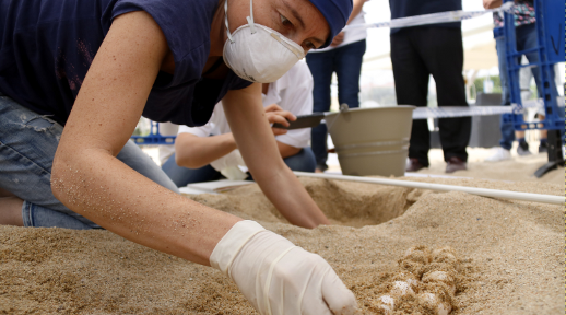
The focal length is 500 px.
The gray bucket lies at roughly 165.5 centimeters from the camera.
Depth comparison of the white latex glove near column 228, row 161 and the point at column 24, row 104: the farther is the white latex glove near column 228, row 161.
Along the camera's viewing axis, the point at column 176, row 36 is 83.9 centimeters out.
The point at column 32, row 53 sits 98.5 centimeters from the camera.
